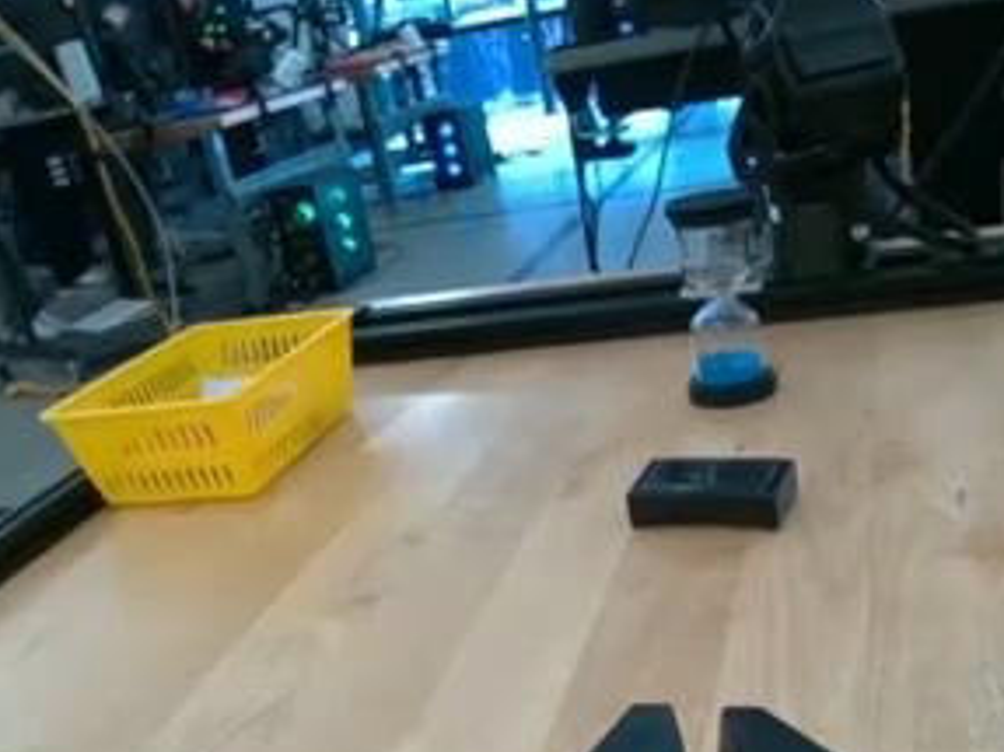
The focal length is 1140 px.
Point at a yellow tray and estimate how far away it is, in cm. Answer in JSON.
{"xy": [194, 424], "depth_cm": 54.0}
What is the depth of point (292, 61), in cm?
396.4
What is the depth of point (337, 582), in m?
0.462
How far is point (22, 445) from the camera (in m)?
3.554
